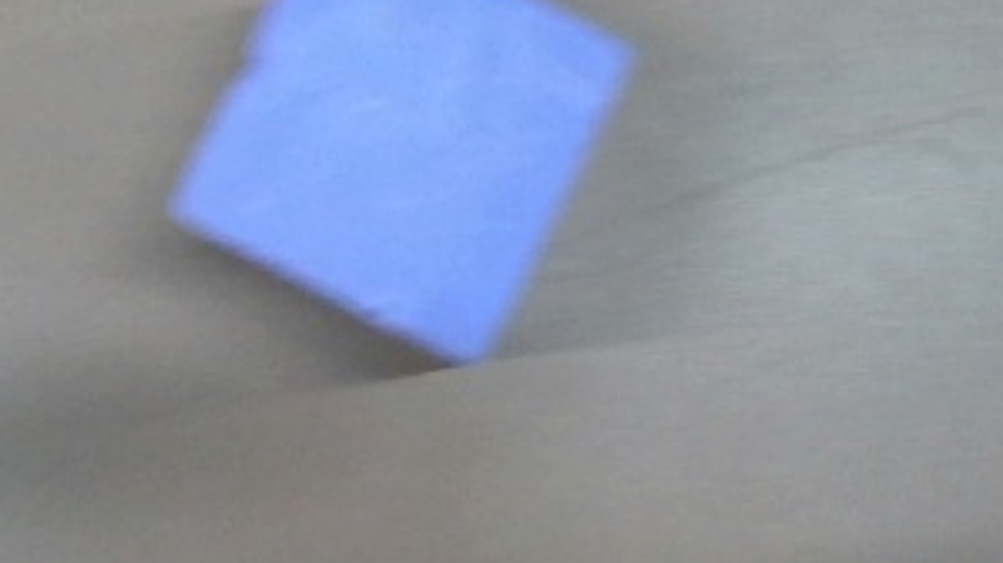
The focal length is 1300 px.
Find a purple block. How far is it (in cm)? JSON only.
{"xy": [397, 142], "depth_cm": 22.5}
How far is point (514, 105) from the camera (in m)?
0.224
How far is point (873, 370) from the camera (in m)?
0.277
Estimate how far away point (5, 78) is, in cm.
27.7
